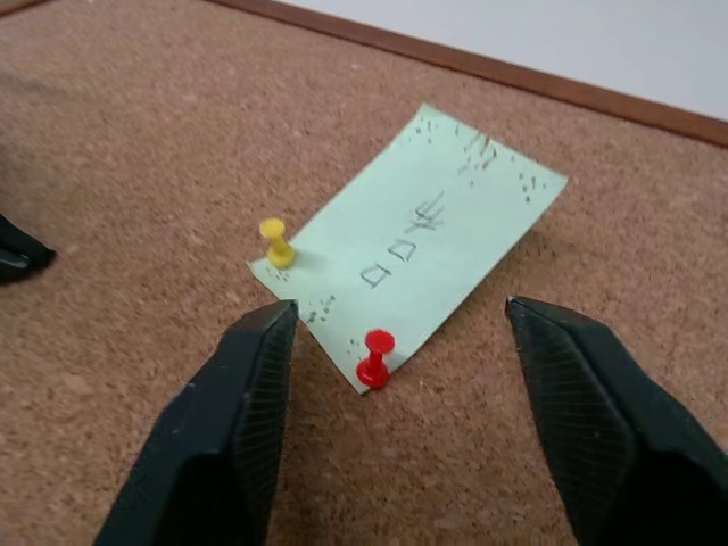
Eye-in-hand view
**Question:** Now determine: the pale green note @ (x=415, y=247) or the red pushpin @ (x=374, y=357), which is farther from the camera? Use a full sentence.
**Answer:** Between the pale green note @ (x=415, y=247) and the red pushpin @ (x=374, y=357), the object deeper in the scene is the pale green note.

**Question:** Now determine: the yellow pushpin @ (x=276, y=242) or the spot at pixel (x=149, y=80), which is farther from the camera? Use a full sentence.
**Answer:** Between the yellow pushpin @ (x=276, y=242) and the spot at pixel (x=149, y=80), the object deeper in the scene is the spot at pixel (x=149, y=80).

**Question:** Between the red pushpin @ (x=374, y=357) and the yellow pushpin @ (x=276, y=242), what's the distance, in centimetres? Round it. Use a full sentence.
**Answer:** From the red pushpin @ (x=374, y=357) to the yellow pushpin @ (x=276, y=242) it is 4 cm.

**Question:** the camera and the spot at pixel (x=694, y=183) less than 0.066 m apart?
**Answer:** no

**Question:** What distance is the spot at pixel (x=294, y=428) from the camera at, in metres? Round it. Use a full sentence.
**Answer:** In this image, the depth of the spot at pixel (x=294, y=428) is roughly 0.10 m.

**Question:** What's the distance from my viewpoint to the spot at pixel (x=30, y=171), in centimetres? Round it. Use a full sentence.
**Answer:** The spot at pixel (x=30, y=171) sits 15 cm from the camera.

